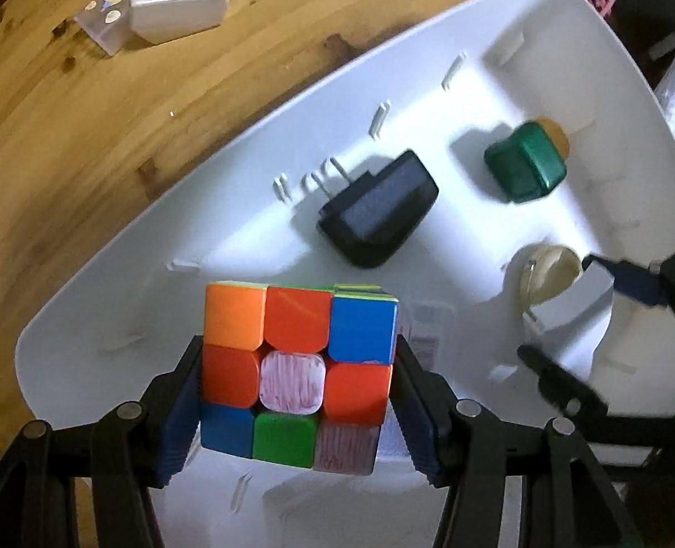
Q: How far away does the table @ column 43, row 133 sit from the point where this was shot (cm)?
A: 15.5cm
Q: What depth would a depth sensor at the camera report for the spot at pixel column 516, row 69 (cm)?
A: 17.6cm
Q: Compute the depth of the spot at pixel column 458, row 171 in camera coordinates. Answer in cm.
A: 18.3cm
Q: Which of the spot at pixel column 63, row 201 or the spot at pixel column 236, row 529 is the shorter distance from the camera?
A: the spot at pixel column 236, row 529
